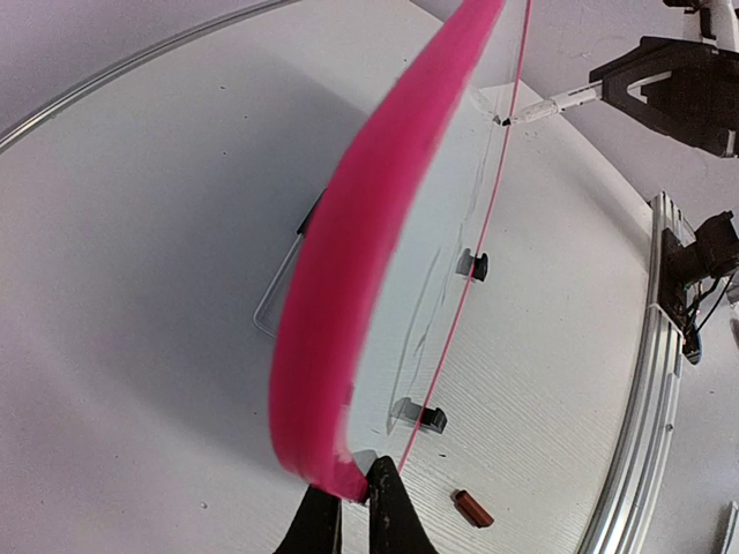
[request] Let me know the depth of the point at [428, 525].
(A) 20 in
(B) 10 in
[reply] B
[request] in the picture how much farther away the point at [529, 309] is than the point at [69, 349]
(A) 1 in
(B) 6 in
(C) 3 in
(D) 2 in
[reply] B
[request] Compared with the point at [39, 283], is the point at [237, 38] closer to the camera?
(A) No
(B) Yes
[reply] A
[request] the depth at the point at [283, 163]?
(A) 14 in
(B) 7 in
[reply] A
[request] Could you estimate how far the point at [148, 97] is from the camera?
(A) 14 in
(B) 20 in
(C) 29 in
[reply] A
